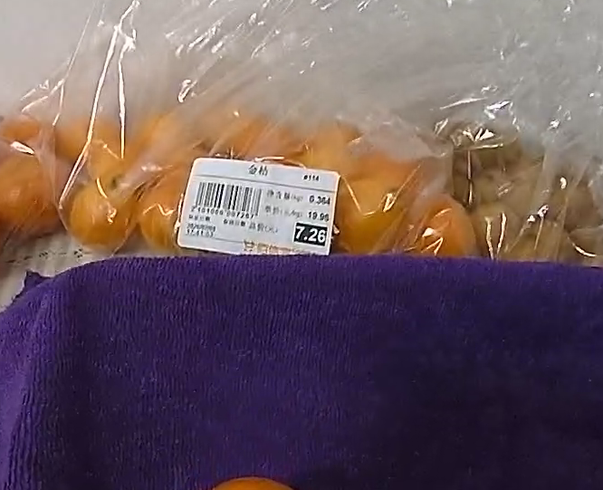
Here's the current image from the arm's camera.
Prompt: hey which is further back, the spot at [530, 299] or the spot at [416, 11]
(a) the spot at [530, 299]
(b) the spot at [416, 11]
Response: b

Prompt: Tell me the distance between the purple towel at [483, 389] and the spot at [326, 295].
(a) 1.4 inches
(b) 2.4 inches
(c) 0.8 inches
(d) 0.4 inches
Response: b

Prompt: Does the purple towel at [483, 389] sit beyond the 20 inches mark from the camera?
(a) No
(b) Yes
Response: a

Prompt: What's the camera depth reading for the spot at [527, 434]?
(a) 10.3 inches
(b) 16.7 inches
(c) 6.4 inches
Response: c

